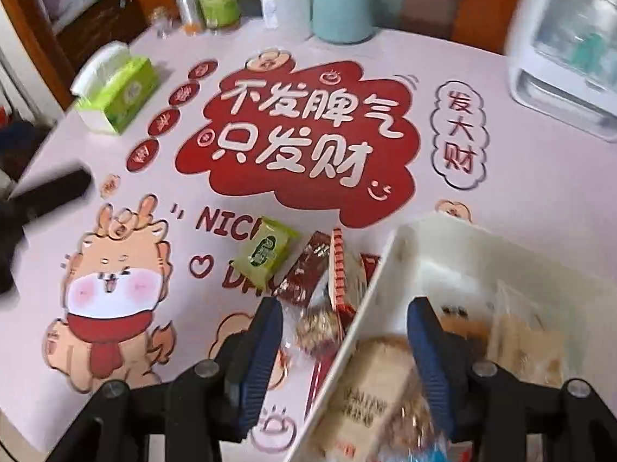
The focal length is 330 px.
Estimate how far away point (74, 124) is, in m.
0.470
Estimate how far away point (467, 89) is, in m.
0.488
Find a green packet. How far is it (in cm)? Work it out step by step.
Location: (263, 255)
Edges: (246, 277), (282, 224)
Apparent size = √((282 − 246)² + (277 − 224)²) = 64 px
Real size ≈ 6.8 cm
Distance = focal length × real size ÷ apparent size = 330 × 6.8 ÷ 64 = 35.1 cm
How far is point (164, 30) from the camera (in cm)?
59.3
